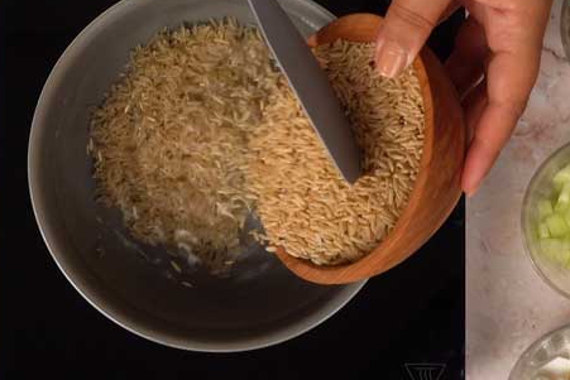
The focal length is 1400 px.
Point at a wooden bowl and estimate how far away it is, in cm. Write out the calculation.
Location: (429, 174)
Endpoints: (383, 272), (422, 49)
Span in the image = √((422 - 383)² + (272 - 49)²) = 226 px
True span ≈ 11.6 cm
Distance = focal length · true span / span in the image = 1400 · 11.6 / 226 = 71.9 cm
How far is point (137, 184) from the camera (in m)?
0.819
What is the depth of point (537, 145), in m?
0.878
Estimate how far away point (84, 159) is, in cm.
82.5
